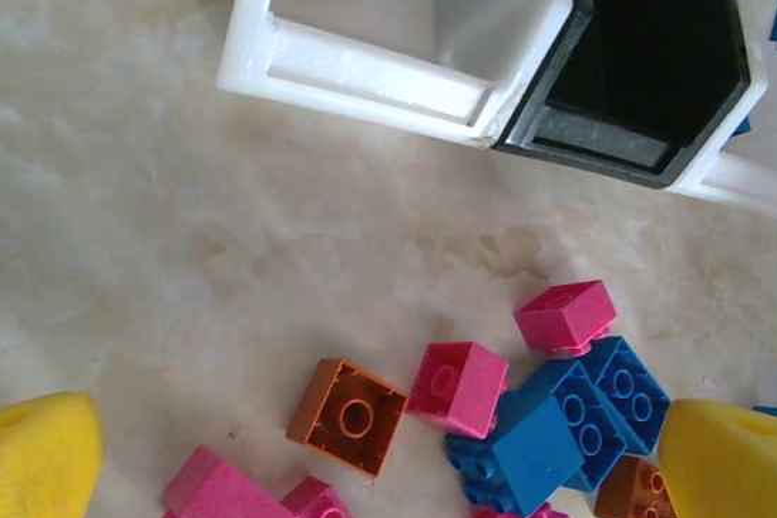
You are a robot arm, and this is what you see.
Does the distance from the fingertips to the pink brick near x=460, y=383, in a straight line, come to at most 20 cm? (yes/no)
=> yes
In the frame, are the jaws right or left of the orange lego near x=349, y=411?
=> right
